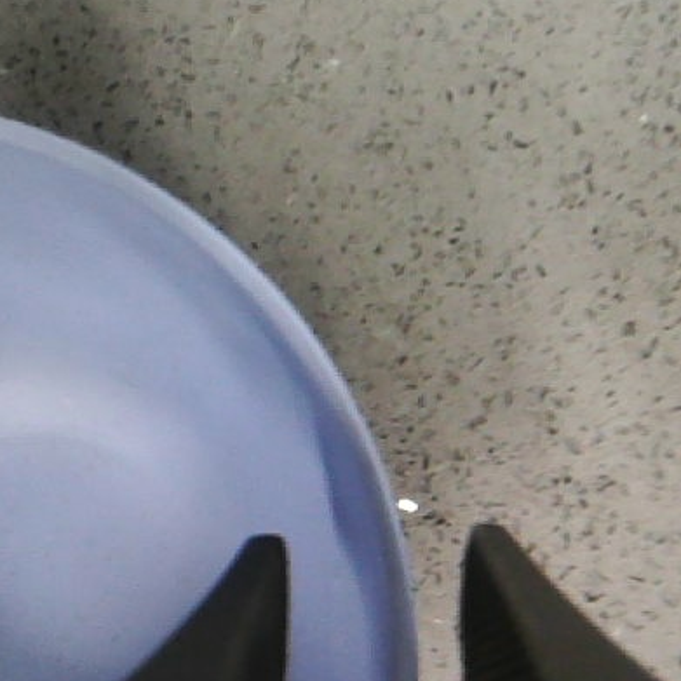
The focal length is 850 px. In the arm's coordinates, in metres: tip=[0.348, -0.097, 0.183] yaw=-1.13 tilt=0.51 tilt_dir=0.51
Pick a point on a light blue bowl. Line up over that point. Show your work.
Light blue bowl: pixel (72, 397)
Where the gripper would land: (391, 580)
Gap right in the image ~ -0.065 m
Gap up in the image ~ 0.034 m
Image right, in the arm's axes = (cos(yaw), sin(yaw)) = (cos(-1.13), sin(-1.13)) = (0.427, -0.904)
Image up, in the arm's axes = (-sin(yaw), cos(yaw)) = (0.904, 0.427)
Move = gap right * image right + gap up * image up = -0.065 * (0.427, -0.904) + 0.034 * (0.904, 0.427) = (0.003, 0.073) m
Target = tip + move = (0.348, -0.097) + (0.003, 0.073) = (0.351, -0.024) m
Distance to move = sqrt(0.003**2 + 0.073**2) = 0.073 m
Lined up to begin with (within 0.02 m)? 0.073 >= 0.02, so no
